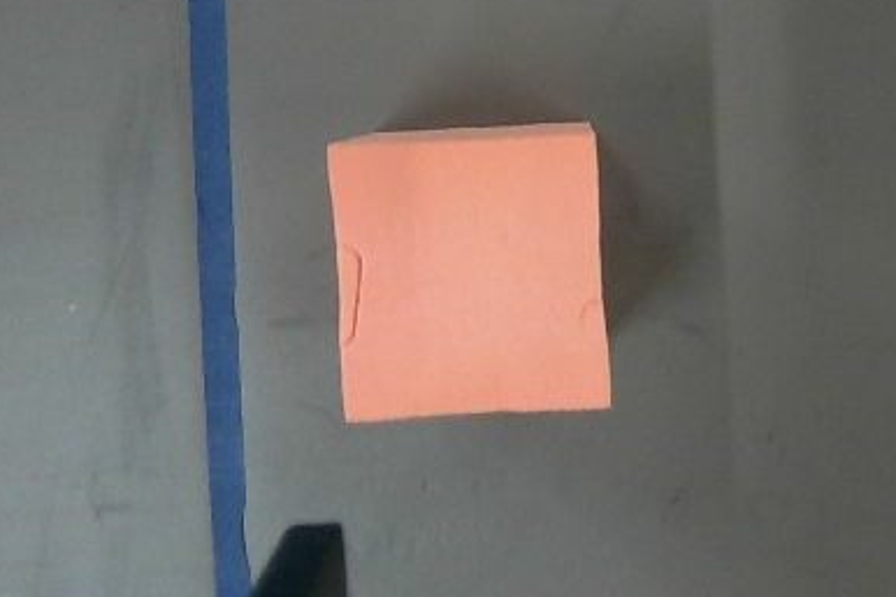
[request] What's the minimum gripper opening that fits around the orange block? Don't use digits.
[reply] six centimetres
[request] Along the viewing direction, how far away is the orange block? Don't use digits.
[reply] twenty-four centimetres
